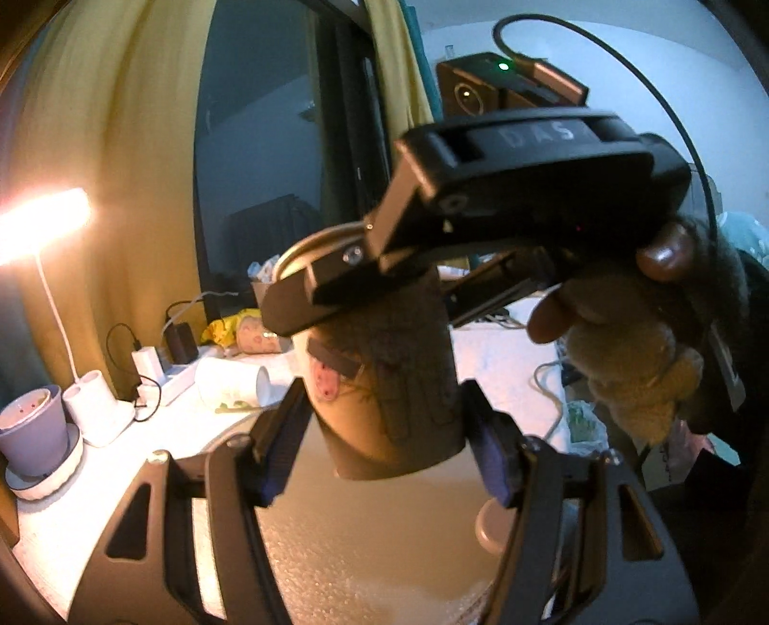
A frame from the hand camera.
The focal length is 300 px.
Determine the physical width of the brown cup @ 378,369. Just about 0.051 meters.
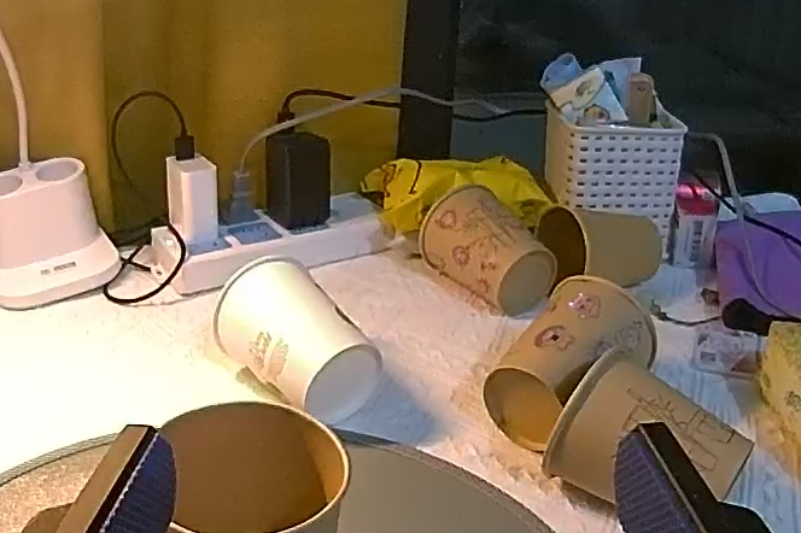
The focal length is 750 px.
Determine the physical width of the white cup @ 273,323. Just about 0.056 meters.
